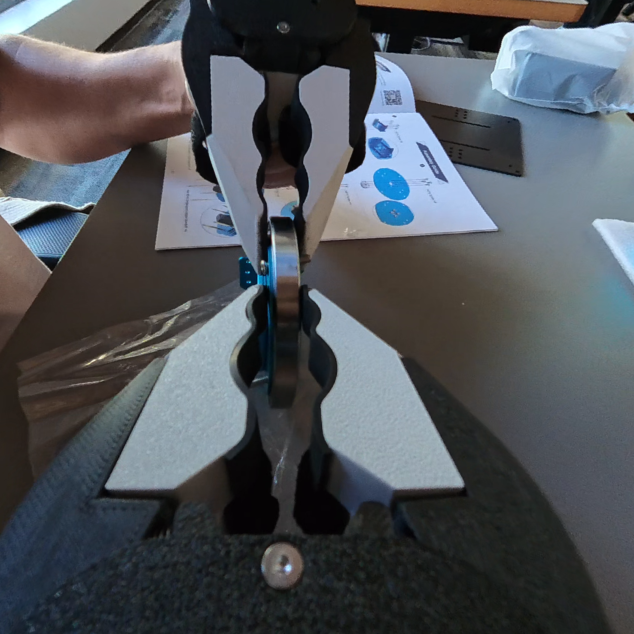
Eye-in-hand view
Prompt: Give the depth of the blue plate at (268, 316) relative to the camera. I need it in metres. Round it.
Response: 0.14 metres

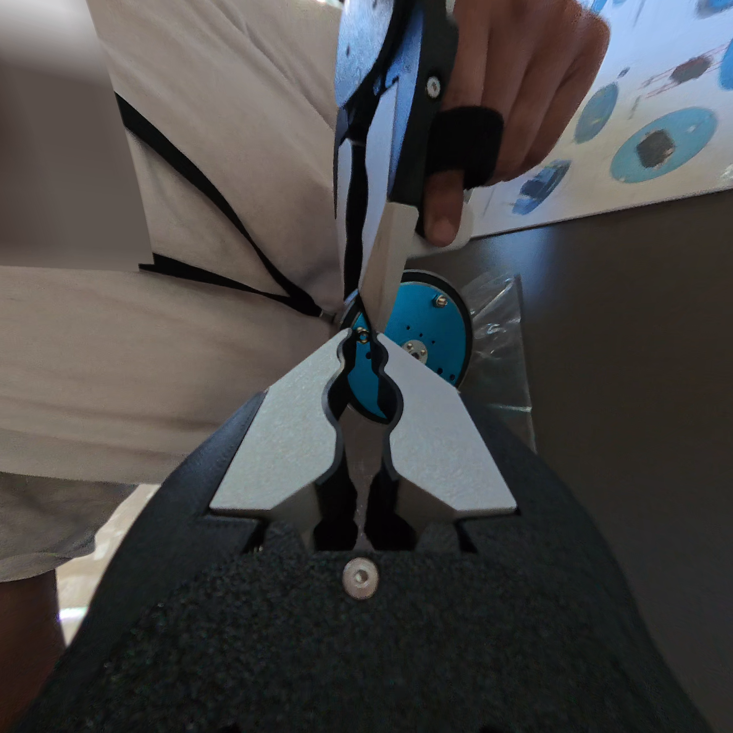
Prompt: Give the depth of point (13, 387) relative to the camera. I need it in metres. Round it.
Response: 0.21 metres

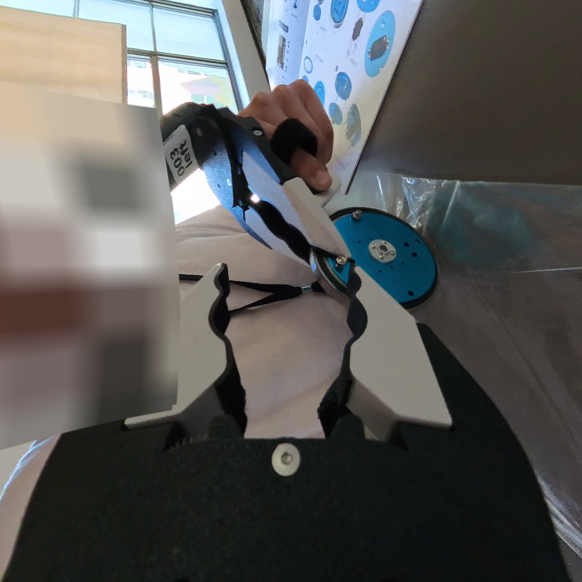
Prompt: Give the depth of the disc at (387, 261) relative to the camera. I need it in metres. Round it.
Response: 0.17 metres

